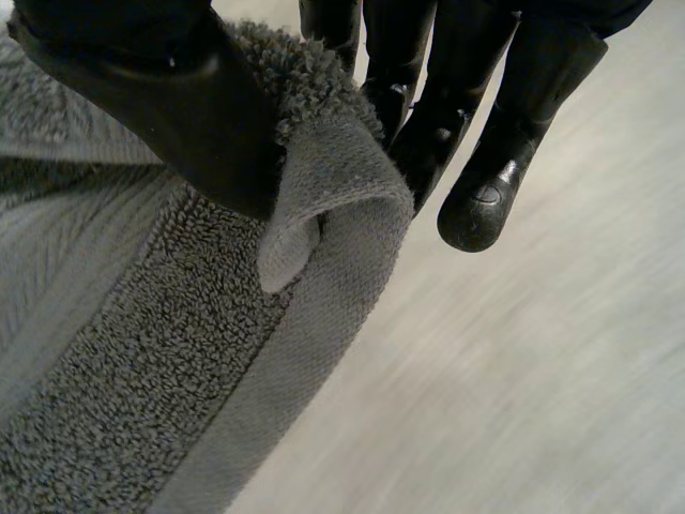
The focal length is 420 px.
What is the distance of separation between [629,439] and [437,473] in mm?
248

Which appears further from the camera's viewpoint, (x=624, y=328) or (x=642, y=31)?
(x=642, y=31)

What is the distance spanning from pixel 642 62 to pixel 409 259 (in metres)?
0.572

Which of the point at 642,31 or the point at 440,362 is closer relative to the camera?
the point at 440,362

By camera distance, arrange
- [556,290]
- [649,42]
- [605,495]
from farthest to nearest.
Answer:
[649,42] > [556,290] > [605,495]

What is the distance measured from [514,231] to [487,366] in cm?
20.7

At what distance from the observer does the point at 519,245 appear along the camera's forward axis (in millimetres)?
623

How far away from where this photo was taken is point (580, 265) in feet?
2.003

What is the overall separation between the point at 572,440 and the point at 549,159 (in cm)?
41.9

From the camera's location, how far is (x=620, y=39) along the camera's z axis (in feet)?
2.490

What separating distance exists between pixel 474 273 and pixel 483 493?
0.281m

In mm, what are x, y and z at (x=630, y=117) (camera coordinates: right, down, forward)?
(492, -229, 703)

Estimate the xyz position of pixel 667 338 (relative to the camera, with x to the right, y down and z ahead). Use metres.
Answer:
(0.449, 0.117, 0.570)

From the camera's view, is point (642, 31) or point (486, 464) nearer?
point (486, 464)

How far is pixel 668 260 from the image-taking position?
61.0cm

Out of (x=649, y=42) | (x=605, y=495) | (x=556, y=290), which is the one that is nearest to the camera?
(x=605, y=495)

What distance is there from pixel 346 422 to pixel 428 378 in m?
0.122

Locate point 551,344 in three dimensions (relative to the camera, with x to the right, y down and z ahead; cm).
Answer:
(28.9, 12.4, 57.0)

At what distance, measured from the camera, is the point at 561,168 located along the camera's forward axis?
0.670 metres

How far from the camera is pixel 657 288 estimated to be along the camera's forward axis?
1.953 feet

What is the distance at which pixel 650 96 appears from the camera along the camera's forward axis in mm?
715

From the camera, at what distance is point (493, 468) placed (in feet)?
1.690

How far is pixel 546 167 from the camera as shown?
0.671 m
